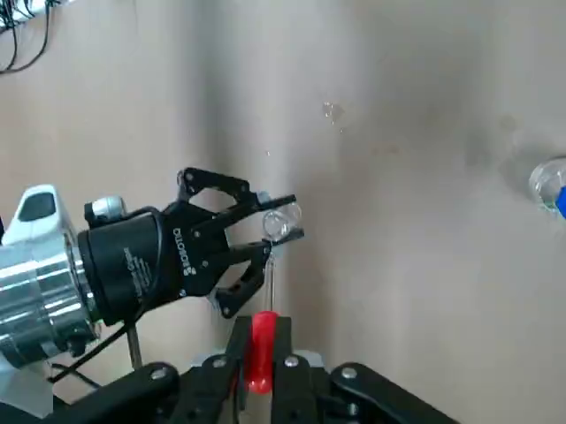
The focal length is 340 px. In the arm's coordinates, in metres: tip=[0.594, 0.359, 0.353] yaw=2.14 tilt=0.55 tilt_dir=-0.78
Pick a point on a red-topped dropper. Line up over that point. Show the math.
Red-topped dropper: at (261, 358)
Spot straight below the gripper: (416, 201)
Offset right in the image ≈ 0.012 m, after correcting for the viewing angle (in raw pixels, the point is left of the landing spot)
Offset up in the image ≈ 0.003 m
Image right, in the arm's axes = (cos(yaw), sin(yaw)) = (cos(2.14), sin(2.14)) = (-0.539, 0.842)
Image up, in the arm's axes = (-sin(yaw), cos(yaw)) = (-0.842, -0.539)
Move = offset right × image right + offset up × image up = 0.012 × (-0.539, 0.842) + 0.003 × (-0.842, -0.539) = (-0.009, 0.008) m
New position = tip + move = (0.594, 0.359) + (-0.009, 0.008) = (0.585, 0.367) m
Distance to move = √((-0.009)² + 0.008²) = 0.012 m
Already lined up (within 0.02 m)? 0.012 < 0.02, so yes
